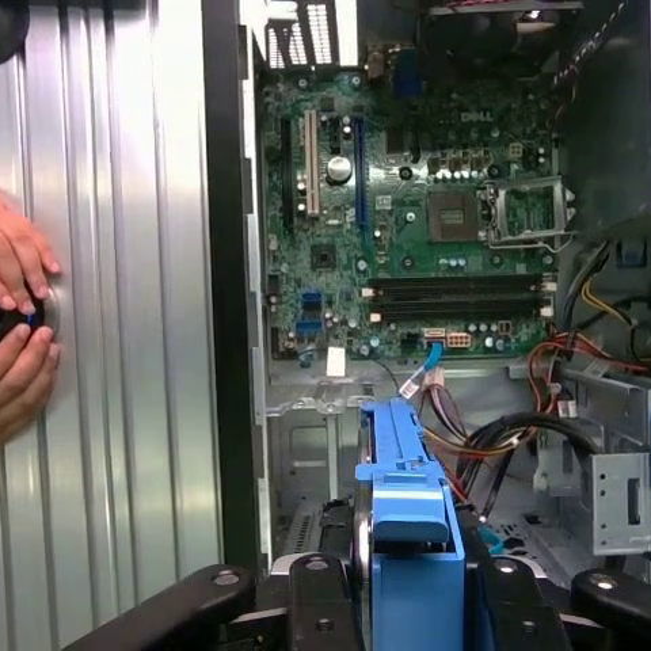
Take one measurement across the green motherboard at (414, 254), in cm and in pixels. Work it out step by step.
Actual size: about 22.3 cm
Endpoints: (411, 94), (417, 357)
Apparent size = sqrt((417 - 411)^2 + (357 - 94)^2) = 263 px
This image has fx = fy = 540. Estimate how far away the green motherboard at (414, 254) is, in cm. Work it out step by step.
Depth = focal length * actual size / apparent size = 540 * 22.3 / 263 = 45.8 cm
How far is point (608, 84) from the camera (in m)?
0.363
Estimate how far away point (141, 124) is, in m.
0.470
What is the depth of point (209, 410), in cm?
48.0
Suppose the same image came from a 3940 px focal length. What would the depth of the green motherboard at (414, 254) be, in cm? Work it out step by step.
Depth = focal length * actual size / apparent size = 3940 * 22.3 / 263 = 334.1 cm
